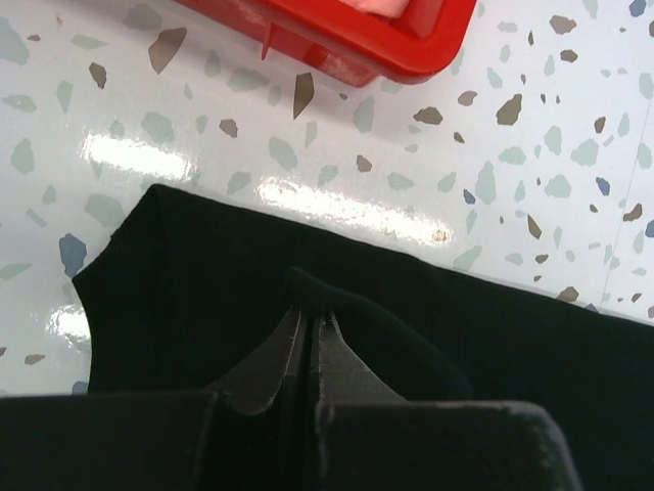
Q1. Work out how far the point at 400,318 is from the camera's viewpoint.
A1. ~243 mm.

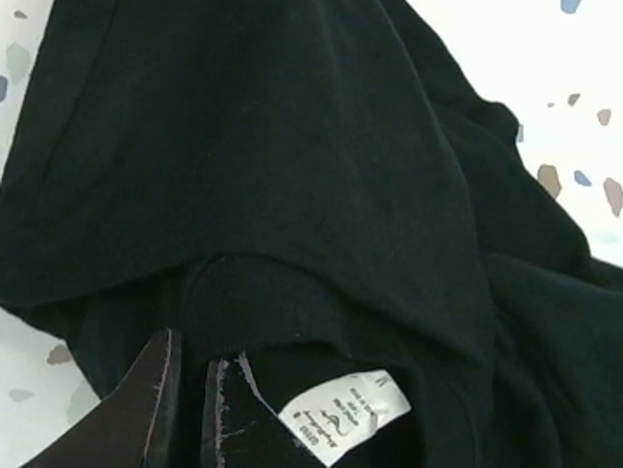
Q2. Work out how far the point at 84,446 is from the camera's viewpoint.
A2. ~82 mm.

